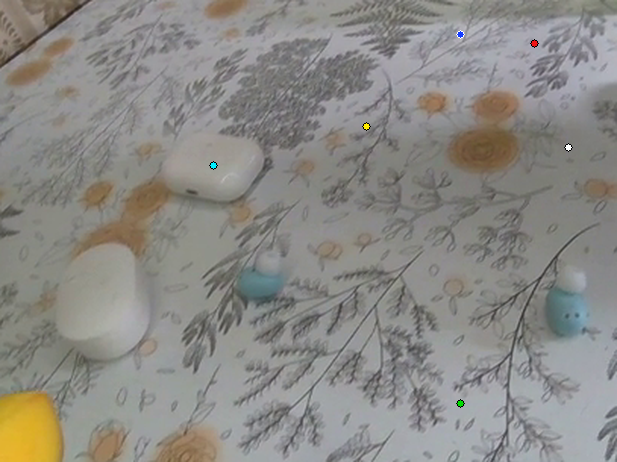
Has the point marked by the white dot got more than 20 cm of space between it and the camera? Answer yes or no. yes
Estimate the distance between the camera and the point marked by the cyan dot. The point marked by the cyan dot sits 34.3 cm from the camera.
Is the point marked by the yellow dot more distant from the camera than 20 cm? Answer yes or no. yes
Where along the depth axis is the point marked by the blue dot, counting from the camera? The range from the camera to the point marked by the blue dot is 41.3 cm.
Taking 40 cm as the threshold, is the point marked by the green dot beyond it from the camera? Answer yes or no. no
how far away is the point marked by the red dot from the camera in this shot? In camera coordinates, the point marked by the red dot has a depth of 38.6 cm.
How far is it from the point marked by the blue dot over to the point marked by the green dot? The distance of the point marked by the blue dot from the point marked by the green dot is about 28.0 cm.
